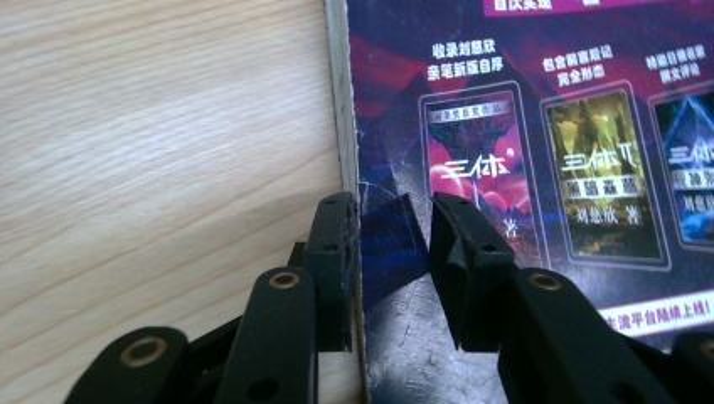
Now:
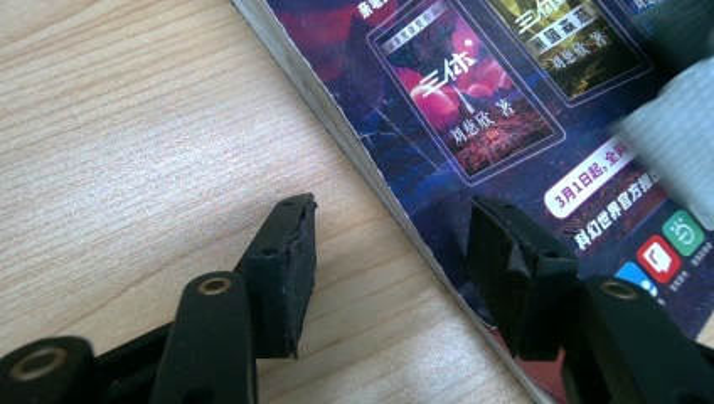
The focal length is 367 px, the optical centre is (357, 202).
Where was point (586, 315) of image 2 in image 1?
on the gripper
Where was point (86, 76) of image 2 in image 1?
out of view
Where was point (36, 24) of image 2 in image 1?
out of view
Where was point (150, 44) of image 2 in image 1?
out of view
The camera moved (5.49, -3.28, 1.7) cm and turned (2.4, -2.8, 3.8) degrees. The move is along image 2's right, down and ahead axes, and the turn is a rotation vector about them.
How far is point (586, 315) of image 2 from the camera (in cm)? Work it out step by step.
Match in image 1: it moves with the camera, so can't triangulate
Depth ≈ 6.2 cm
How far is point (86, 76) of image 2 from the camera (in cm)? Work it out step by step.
Match in image 1: out of view, so can't triangulate
Depth ≈ 10.9 cm
